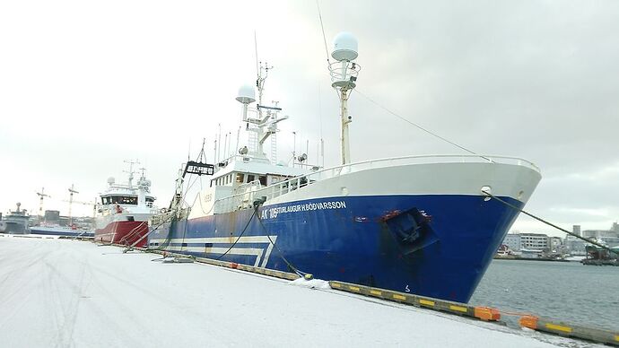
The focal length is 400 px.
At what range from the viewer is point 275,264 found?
13.5 m

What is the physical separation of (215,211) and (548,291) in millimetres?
22755

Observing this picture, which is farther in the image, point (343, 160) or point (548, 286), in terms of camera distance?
point (548, 286)

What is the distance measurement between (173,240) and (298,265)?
16829 mm

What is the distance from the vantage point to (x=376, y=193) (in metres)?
10.0

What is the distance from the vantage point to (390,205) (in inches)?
384

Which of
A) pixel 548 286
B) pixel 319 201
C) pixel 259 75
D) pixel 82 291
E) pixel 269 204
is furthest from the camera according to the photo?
pixel 548 286

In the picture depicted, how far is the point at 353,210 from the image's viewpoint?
34.1 feet

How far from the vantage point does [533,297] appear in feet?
73.1

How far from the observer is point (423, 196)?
9.40 meters

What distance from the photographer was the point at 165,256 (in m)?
19.5

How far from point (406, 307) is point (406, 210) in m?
2.51

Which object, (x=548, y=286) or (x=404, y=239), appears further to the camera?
(x=548, y=286)

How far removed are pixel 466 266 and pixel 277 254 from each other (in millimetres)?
6290

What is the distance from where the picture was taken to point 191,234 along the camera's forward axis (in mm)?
22719

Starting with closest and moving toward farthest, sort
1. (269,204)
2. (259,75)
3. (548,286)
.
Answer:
(269,204)
(259,75)
(548,286)

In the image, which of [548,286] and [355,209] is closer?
[355,209]

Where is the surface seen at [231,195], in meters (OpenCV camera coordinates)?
(-3.80, 1.02, 19.20)

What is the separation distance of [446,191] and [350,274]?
342 centimetres

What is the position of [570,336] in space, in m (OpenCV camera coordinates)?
(3.70, 2.31, 5.63)

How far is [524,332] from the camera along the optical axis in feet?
19.3

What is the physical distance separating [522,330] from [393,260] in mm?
4031

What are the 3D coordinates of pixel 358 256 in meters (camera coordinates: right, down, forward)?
(1.29, 2.18, 10.44)
